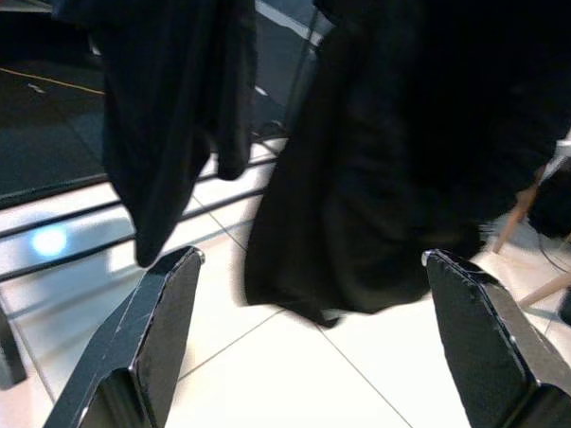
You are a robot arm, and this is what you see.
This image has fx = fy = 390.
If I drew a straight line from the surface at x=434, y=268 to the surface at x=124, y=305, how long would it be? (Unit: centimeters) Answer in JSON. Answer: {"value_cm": 7.9}
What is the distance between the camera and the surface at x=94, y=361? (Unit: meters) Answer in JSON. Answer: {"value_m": 0.068}
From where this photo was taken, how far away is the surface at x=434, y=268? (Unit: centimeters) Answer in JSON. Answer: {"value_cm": 10.6}
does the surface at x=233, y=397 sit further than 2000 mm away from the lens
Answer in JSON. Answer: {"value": false}
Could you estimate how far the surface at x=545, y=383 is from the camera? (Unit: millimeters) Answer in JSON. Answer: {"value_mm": 63}
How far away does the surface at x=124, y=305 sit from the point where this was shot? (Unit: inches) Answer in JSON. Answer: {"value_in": 3.1}
